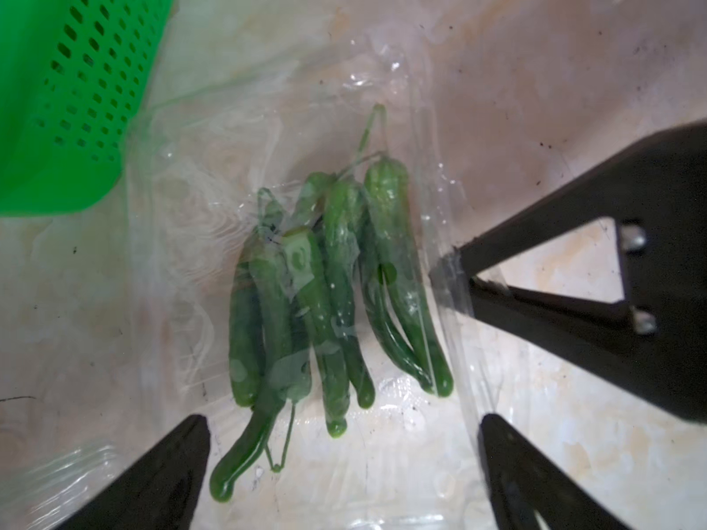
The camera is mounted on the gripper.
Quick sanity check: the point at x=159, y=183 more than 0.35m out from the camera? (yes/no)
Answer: No.
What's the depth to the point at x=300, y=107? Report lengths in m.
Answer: Roughly 0.181m.
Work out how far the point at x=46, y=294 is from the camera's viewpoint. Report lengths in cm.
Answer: Estimated at 17.3cm.
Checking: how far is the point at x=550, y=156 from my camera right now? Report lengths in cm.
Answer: Roughly 18.8cm.
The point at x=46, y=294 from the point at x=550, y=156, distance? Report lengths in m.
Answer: About 0.320m, straight-line.
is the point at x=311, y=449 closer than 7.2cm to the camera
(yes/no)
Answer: No.
